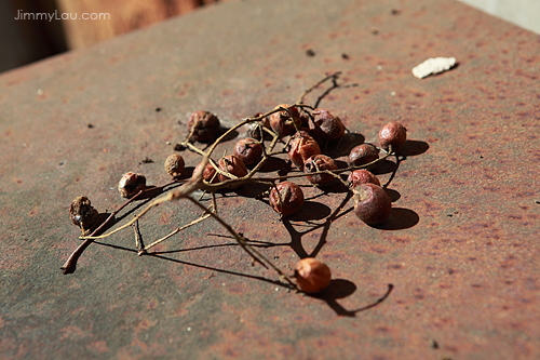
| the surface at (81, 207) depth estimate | 132 mm |
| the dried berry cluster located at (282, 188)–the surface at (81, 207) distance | 41 mm |
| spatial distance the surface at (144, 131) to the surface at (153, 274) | 54 mm |
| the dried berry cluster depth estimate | 126 mm |
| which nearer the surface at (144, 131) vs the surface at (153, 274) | the surface at (153, 274) |
